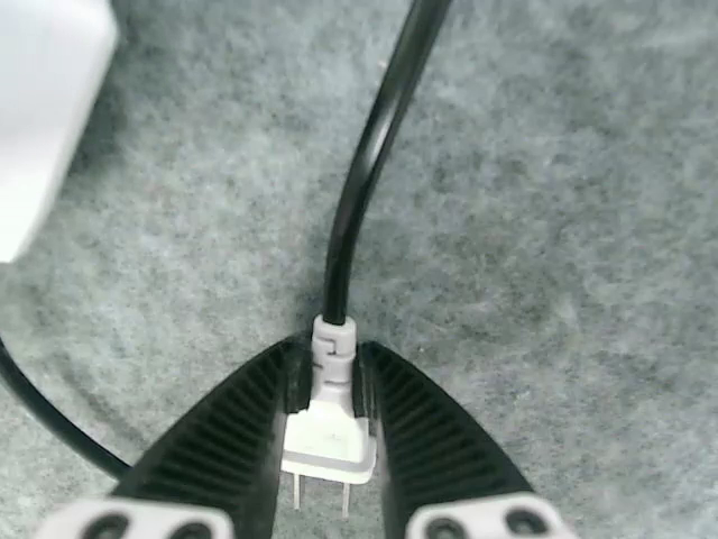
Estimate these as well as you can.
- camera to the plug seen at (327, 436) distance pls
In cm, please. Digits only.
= 12.1
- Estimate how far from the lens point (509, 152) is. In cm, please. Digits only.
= 10.2
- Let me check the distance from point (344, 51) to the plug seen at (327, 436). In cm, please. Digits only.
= 8.5
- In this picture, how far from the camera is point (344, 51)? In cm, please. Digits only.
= 9.5
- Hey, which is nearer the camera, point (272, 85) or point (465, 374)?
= point (272, 85)
